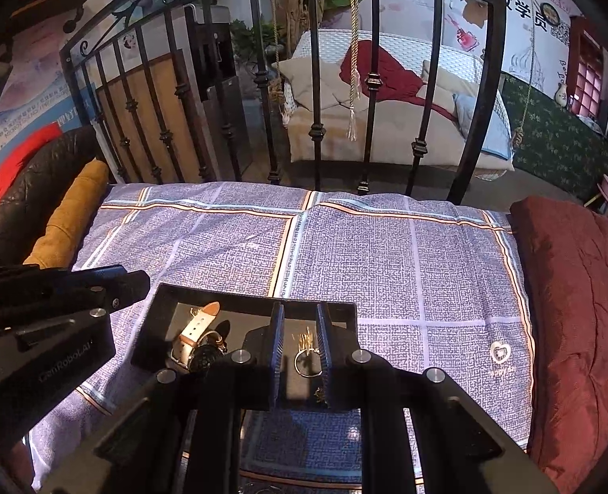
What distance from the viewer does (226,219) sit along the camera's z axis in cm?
33.3

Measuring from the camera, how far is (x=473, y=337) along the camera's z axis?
207mm

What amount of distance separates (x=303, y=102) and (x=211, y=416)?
3.977ft

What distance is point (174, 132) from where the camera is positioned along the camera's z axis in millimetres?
589

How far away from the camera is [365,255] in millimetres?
289

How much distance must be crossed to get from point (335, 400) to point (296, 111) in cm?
114.5

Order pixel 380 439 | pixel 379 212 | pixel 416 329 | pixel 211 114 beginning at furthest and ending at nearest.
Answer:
pixel 211 114, pixel 379 212, pixel 416 329, pixel 380 439

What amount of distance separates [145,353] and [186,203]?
0.249 metres

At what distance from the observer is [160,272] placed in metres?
0.277

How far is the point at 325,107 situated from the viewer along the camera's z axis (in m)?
1.059

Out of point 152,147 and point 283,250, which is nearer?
point 283,250

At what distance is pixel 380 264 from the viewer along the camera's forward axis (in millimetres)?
280

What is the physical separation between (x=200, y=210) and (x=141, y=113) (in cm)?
52.4

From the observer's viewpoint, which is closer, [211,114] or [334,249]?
[334,249]

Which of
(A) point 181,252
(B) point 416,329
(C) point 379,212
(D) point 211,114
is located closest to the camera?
(B) point 416,329

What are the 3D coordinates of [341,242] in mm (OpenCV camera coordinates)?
(47, -6, 304)

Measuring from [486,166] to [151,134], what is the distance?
4.202 feet

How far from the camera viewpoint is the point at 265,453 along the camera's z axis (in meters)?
0.154

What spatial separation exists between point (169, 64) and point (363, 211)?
1.958ft

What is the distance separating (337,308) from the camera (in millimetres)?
215

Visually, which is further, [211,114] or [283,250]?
[211,114]

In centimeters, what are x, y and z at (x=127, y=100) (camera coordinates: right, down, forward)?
(-53.0, -44.3, 49.5)

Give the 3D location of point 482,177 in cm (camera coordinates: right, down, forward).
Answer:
(82.2, -31.8, 87.6)
